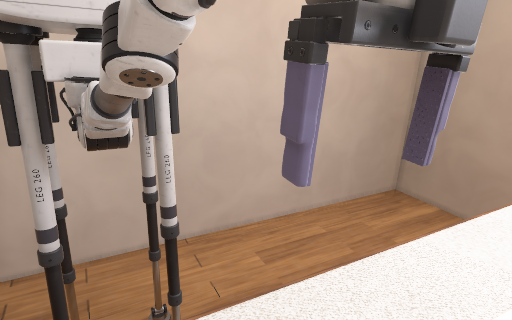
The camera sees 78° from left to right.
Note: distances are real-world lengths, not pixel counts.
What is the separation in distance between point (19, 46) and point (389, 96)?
247.8 cm

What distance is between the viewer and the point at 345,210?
8.252 ft

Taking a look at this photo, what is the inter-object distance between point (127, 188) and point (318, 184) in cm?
139.2

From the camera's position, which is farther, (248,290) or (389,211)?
(389,211)

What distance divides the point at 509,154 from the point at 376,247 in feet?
3.649

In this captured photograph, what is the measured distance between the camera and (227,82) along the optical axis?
1871mm

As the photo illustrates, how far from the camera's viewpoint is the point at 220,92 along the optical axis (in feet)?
6.130

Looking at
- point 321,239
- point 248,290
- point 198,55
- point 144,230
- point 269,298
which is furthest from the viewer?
point 321,239

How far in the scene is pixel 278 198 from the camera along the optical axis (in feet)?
7.617

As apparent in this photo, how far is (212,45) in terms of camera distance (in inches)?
69.50

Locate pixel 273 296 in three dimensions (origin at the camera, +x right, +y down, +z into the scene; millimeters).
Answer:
(30, 236, 551)

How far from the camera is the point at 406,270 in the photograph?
24.95 inches

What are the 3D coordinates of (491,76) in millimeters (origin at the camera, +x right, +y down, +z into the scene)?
(1611, -571, 2179)

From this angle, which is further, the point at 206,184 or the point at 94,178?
the point at 206,184

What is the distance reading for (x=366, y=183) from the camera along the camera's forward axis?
275.0 cm

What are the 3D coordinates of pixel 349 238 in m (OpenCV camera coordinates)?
(0.624, 0.524, 2.124)

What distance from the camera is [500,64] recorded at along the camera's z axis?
212.4cm

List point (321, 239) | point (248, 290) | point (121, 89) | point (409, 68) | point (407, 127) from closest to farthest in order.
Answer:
point (121, 89) < point (248, 290) < point (321, 239) < point (409, 68) < point (407, 127)

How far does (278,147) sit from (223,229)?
0.674 metres

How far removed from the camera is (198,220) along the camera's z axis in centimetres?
205.1

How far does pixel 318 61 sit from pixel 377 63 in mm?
2494

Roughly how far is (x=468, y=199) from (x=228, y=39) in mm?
2105

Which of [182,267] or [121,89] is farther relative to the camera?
[182,267]
